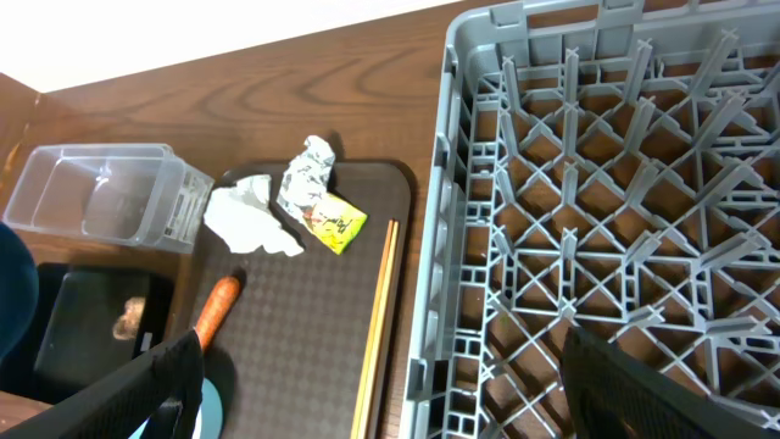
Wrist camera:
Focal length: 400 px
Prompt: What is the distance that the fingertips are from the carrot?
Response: ~43 cm

